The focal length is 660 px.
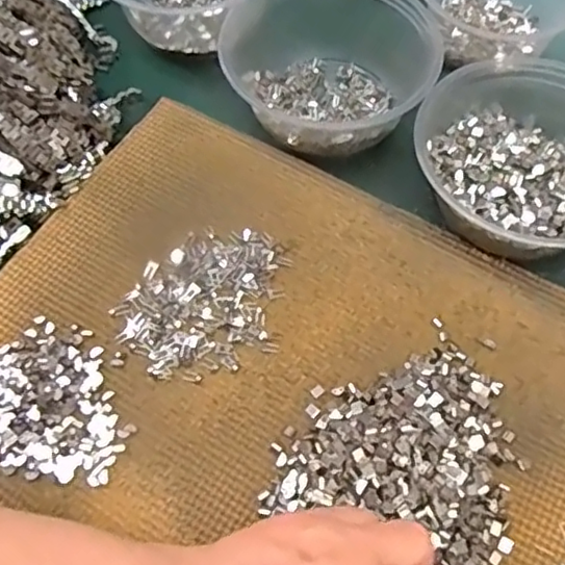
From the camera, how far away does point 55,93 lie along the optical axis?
0.42m

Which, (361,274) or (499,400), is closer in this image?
(499,400)

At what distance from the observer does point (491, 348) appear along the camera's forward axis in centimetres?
36.5

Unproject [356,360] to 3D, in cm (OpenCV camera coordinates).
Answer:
(4.1, 4.2, 36.0)

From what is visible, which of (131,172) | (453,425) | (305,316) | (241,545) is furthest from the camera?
(131,172)

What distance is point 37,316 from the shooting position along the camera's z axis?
1.217 feet

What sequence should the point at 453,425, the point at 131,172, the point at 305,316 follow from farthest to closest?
the point at 131,172
the point at 305,316
the point at 453,425

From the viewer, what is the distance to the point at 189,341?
36.5 cm

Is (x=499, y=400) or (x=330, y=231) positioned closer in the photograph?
(x=499, y=400)

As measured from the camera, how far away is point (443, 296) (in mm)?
380

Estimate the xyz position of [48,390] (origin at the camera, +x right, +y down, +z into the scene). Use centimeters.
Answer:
(-12.1, 5.6, 34.8)

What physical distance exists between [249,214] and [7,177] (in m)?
0.15

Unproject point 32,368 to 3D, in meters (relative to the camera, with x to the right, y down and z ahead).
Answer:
(-0.131, 0.045, 0.354)

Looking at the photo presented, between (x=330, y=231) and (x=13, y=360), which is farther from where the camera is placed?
(x=330, y=231)

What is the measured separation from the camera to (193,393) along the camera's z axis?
1.159ft

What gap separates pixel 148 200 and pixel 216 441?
0.525ft

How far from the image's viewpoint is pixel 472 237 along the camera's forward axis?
38.0cm

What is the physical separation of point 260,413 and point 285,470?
0.03 metres

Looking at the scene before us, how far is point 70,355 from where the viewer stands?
0.36 m

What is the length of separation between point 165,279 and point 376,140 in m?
0.16

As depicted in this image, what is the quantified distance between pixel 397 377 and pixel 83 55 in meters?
0.32

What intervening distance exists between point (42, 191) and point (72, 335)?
98 mm

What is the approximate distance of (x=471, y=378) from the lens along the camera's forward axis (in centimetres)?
35.1
